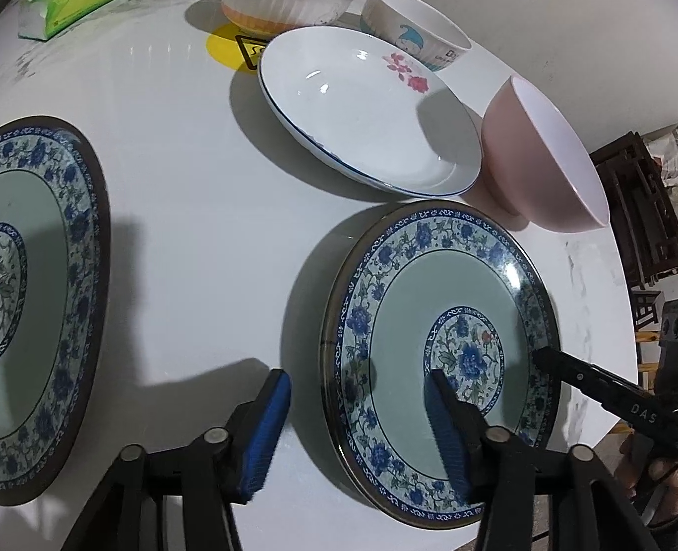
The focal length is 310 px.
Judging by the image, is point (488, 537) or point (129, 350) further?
point (129, 350)

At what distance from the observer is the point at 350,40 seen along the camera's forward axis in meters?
0.20

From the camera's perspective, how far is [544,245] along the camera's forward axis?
0.872 feet

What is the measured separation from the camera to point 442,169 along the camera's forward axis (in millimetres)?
206

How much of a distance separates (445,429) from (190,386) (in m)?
0.10

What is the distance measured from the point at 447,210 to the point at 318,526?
0.633 ft

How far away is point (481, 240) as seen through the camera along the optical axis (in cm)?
19.2

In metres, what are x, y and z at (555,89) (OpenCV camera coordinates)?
(1.076, -0.993, 1.053)

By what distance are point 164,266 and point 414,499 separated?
16.6cm

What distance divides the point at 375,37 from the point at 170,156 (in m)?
0.20

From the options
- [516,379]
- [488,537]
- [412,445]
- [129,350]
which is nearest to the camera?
[488,537]

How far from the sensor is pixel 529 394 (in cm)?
18.0

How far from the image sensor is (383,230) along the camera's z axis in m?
0.15

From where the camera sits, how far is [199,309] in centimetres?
12.6

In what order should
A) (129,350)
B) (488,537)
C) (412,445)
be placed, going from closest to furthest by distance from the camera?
(488,537) < (129,350) < (412,445)

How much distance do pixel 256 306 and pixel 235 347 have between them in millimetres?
21

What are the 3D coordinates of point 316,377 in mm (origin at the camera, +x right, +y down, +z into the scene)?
(-11, 48, 138)

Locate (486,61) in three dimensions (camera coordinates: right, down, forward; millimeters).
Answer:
(256, -396, 404)

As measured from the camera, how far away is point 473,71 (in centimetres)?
34.5

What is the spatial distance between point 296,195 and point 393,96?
141 mm

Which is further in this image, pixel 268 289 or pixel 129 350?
pixel 268 289

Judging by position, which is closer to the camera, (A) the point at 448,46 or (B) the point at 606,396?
(B) the point at 606,396

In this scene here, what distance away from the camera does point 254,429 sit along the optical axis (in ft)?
0.26
